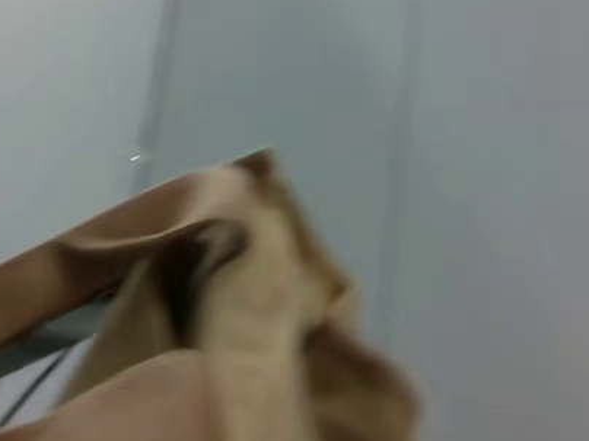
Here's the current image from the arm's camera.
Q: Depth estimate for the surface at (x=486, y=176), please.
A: around 734 millimetres
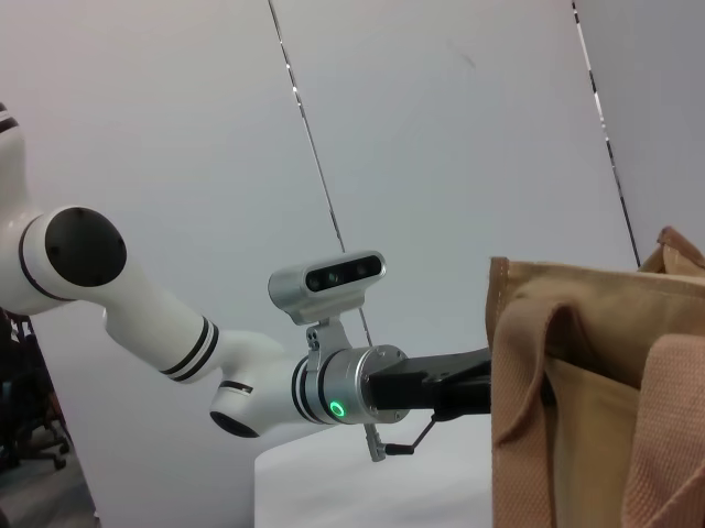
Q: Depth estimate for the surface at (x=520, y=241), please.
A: around 1014 millimetres
